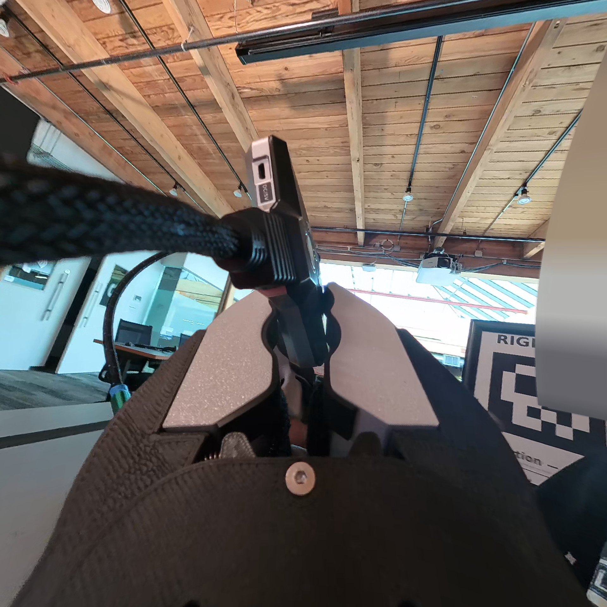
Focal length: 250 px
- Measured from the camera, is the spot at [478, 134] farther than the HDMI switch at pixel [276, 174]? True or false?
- True
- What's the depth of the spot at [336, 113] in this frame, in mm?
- 2618 millimeters
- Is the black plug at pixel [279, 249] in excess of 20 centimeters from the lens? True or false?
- False
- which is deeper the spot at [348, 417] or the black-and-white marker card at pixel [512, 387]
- The black-and-white marker card at pixel [512, 387]
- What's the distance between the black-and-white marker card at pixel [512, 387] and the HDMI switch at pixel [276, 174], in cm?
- 59.8 centimeters
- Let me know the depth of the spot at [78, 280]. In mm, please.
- 4260 millimeters
